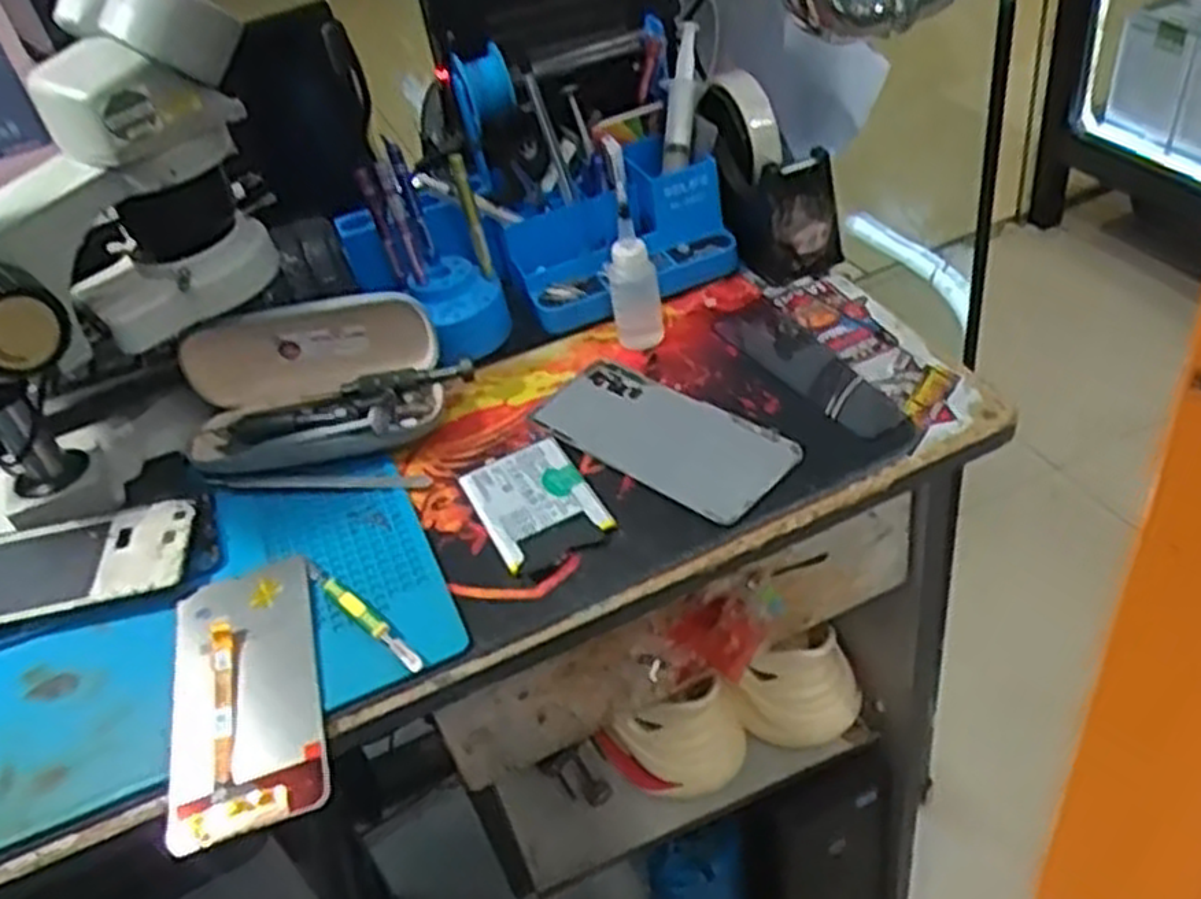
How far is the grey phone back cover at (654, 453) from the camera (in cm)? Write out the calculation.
Edges: (562, 387), (772, 491)
Actual span across the view ≈ 13.7 cm
Apparent span = sqrt((772 - 562)^2 + (491 - 387)^2) = 234 px
Focal length ≈ 1010 px
Depth = focal length * actual span / apparent span = 1010 * 13.7 / 234 = 59.1 cm
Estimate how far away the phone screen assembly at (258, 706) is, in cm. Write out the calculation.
Edges: (252, 571), (250, 832)
Actual span across the view ≈ 12.8 cm
Apparent span = sqrt((252 - 250)^2 + (832 - 571)^2) = 261 px
Depth = focal length * actual span / apparent span = 1010 * 12.8 / 261 = 49.5 cm
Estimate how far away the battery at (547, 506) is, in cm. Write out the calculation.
Edges: (498, 457), (559, 564)
Actual span across the view ≈ 6.8 cm
Apparent span = sqrt((559 - 498)^2 + (564 - 457)^2) = 123 px
Depth = focal length * actual span / apparent span = 1010 * 6.8 / 123 = 55.8 cm
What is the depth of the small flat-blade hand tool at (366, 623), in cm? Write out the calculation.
Edges: (306, 563), (423, 669)
Actual span across the view ≈ 8.0 cm
Apparent span = sqrt((423 - 306)^2 + (669 - 563)^2) = 158 px
Depth = focal length * actual span / apparent span = 1010 * 8.0 / 158 = 51.1 cm
